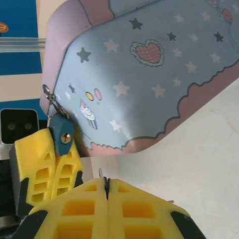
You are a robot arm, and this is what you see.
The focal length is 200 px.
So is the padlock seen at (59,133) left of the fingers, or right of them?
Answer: Should be left.
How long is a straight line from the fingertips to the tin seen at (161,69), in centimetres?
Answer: Something like 6 centimetres.
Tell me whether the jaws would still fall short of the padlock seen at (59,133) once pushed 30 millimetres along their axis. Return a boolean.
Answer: true
